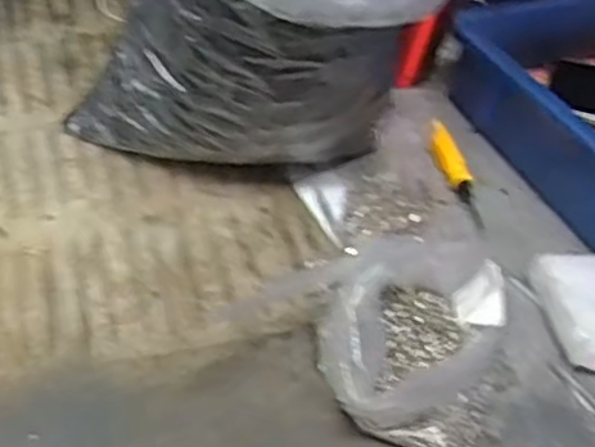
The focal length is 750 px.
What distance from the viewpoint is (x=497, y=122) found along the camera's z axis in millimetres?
629

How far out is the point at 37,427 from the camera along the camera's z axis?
404mm

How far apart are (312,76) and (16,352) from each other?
0.242m

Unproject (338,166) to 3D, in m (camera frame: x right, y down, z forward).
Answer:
(0.028, -0.043, 0.588)

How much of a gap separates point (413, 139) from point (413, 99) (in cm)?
14.3

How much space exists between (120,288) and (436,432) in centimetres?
20.8

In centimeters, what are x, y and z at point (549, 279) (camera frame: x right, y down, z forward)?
(15.7, 3.7, 52.4)

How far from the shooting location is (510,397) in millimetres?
481

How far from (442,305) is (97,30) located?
371 millimetres

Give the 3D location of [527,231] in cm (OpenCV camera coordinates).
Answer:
(16.0, 0.7, 58.4)

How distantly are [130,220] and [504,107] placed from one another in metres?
0.299

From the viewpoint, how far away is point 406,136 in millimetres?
508

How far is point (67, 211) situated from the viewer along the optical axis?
0.511 m

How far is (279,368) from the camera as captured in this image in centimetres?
46.4

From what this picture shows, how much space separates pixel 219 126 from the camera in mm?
493

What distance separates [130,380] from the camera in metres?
0.435

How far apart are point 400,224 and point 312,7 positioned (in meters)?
0.189

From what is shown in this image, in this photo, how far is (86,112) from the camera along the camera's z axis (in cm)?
54.4
